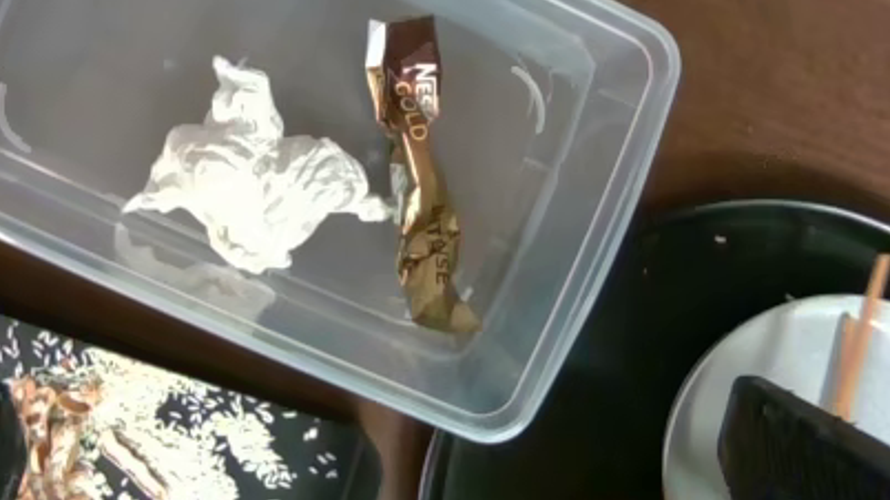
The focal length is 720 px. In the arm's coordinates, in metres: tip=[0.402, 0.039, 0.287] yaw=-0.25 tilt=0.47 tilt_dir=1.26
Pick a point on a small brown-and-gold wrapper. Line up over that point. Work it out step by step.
Small brown-and-gold wrapper: pixel (404, 51)
Spot straight below the gripper: (358, 237)
Offset right in the picture ≈ 0.021 m
Offset up in the picture ≈ 0.093 m
Picture right, in the arm's axes = (cos(yaw), sin(yaw)) = (cos(-0.25), sin(-0.25)) = (0.969, -0.247)
Picture up, in the arm's axes = (-sin(yaw), cos(yaw)) = (0.247, 0.969)
Move = offset right × picture right + offset up × picture up = 0.021 × (0.969, -0.247) + 0.093 × (0.247, 0.969) = (0.043, 0.085) m
Goal = tip + move = (0.402, 0.039) + (0.043, 0.085) = (0.445, 0.124) m
Length of the move = √(0.043² + 0.085²) = 0.095 m
Lined up before moving (within 0.02 m)? 0.095 ≥ 0.02, so no
